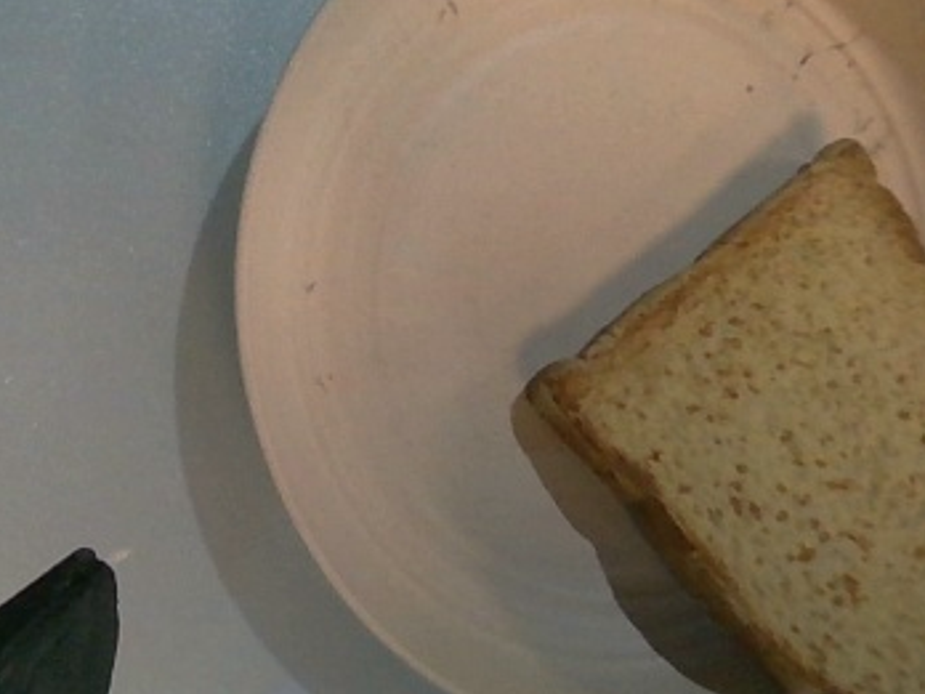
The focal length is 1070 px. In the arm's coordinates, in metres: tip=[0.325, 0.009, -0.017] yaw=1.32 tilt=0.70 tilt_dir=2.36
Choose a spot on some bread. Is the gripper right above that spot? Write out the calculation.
Bread: pixel (838, 450)
Where the gripper would land: (207, 501)
Offset right in the image ≈ 0.145 m
Offset up in the image ≈ 0.015 m
Image right, in the arm's axes = (cos(yaw), sin(yaw)) = (cos(1.32), sin(1.32)) = (0.248, 0.969)
Image up, in the arm's axes = (-sin(yaw), cos(yaw)) = (-0.969, 0.248)
Move = offset right × image right + offset up × image up = 0.145 × (0.248, 0.969) + 0.015 × (-0.969, 0.248) = (0.021, 0.144) m
New position = tip + move = (0.325, 0.009) + (0.021, 0.144) = (0.346, 0.153) m
Distance to move = √(0.021² + 0.144²) = 0.146 m
Lined up (within 0.02 m)? 0.146 ≥ 0.02, so no
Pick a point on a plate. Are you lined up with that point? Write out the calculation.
Plate: pixel (596, 46)
Where the gripper would land: (207, 501)
Offset right in the image ≈ 0.095 m
Offset up in the image ≈ 0.121 m
Image right, in the arm's axes = (cos(yaw), sin(yaw)) = (cos(1.32), sin(1.32)) = (0.248, 0.969)
Image up, in the arm's axes = (-sin(yaw), cos(yaw)) = (-0.969, 0.248)
Move = offset right × image right + offset up × image up = 0.095 × (0.248, 0.969) + 0.121 × (-0.969, 0.248) = (-0.094, 0.122) m
New position = tip + move = (0.325, 0.009) + (-0.094, 0.122) = (0.231, 0.131) m
Distance to move = √((-0.094)² + 0.122²) = 0.154 m
Lined up (within 0.02 m)? 0.154 ≥ 0.02, so no
